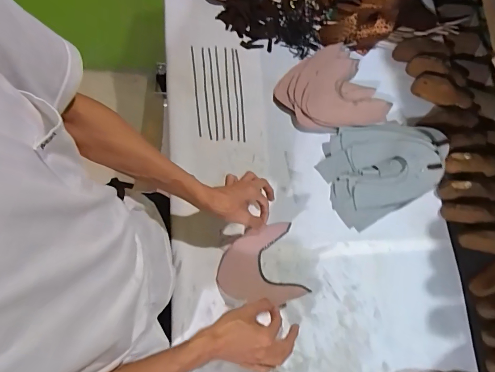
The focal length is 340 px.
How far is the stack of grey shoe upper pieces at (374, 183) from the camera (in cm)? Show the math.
Edges: (329, 199), (443, 134)
Actual span: about 27.4 cm
Span in the image = sqrt((443 - 329)^2 + (199 - 134)^2) = 131 px
Depth = focal length * actual span / span in the image = 340 * 27.4 / 131 = 71.1 cm
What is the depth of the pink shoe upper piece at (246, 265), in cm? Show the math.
Edges: (218, 290), (311, 290)
Actual span: about 17.4 cm
Span in the image = 311 - 218 = 93 px
Depth = focal length * actual span / span in the image = 340 * 17.4 / 93 = 63.6 cm
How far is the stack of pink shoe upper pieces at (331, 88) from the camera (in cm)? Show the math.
Edges: (326, 46), (382, 122)
Actual span: about 21.4 cm
Span in the image = sqrt((382 - 326)^2 + (122 - 46)^2) = 94 px
Depth = focal length * actual span / span in the image = 340 * 21.4 / 94 = 77.4 cm
